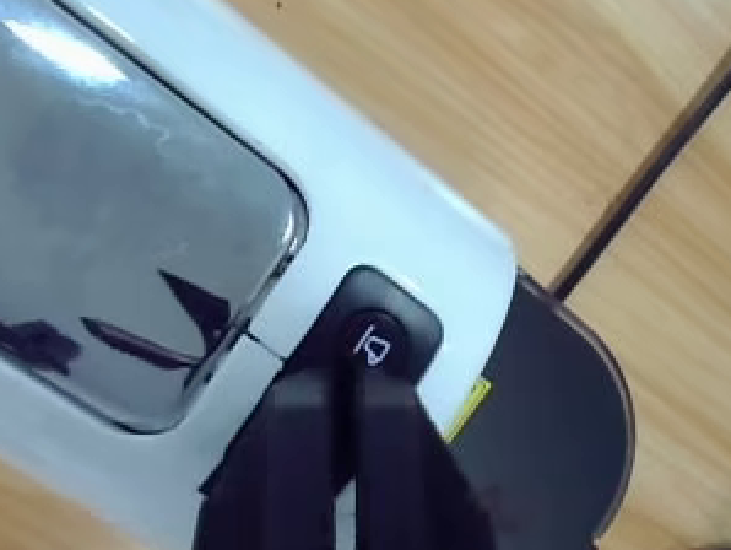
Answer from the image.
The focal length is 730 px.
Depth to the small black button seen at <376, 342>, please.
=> I'd say 4.8 in.
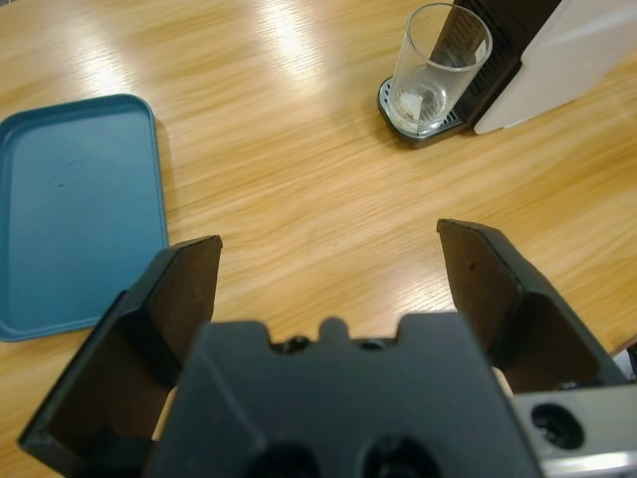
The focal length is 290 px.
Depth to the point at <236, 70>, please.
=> I'd say 13.6 in.
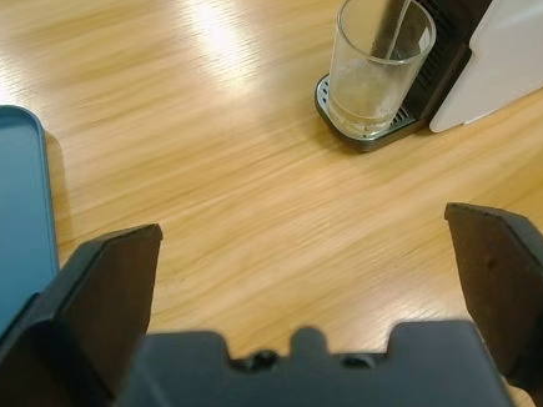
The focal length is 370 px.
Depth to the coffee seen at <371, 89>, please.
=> I'd say 11.5 in.
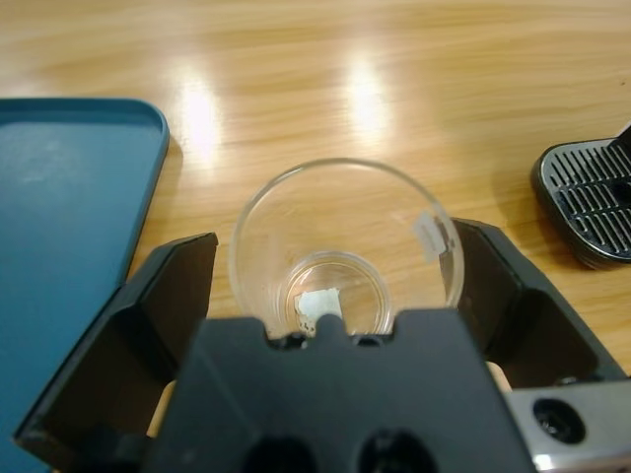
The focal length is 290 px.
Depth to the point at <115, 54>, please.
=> I'd say 9.7 in.
